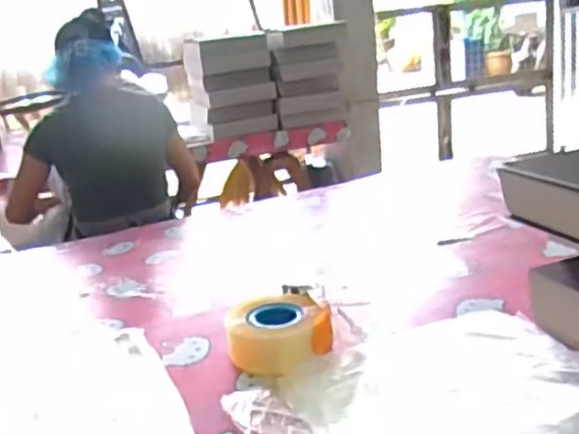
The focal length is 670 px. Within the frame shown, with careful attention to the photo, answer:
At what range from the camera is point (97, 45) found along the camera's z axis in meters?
1.848

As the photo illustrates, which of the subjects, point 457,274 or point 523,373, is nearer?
point 523,373

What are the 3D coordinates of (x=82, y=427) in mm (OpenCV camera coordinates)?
(-213, 217, 686)

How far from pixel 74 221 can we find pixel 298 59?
1.026 m

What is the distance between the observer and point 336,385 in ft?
2.533

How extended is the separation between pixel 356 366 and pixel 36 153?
4.256 feet

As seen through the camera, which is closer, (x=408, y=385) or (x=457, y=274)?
(x=408, y=385)

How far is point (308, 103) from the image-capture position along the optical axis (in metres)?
2.503

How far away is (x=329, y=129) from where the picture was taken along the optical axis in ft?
8.094

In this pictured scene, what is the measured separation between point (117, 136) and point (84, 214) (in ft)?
0.776

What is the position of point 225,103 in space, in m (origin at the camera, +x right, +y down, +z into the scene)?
(-0.231, -0.410, 2.434)

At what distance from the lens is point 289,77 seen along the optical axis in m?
2.432

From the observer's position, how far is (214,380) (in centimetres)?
81.4

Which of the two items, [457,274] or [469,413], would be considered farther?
[457,274]

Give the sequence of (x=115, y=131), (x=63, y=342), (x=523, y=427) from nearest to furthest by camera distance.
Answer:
(x=523, y=427) → (x=63, y=342) → (x=115, y=131)

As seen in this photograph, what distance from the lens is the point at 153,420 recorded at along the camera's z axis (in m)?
0.698

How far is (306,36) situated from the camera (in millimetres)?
2395

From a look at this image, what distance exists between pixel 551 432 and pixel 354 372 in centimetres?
22.4

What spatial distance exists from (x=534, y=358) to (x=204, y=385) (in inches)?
15.35

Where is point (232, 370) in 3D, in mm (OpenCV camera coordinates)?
(-71, 191, 838)

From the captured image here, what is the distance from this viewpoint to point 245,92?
243.1 cm

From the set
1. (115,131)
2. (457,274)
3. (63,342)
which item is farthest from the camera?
(115,131)

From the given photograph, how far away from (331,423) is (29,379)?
0.356 metres
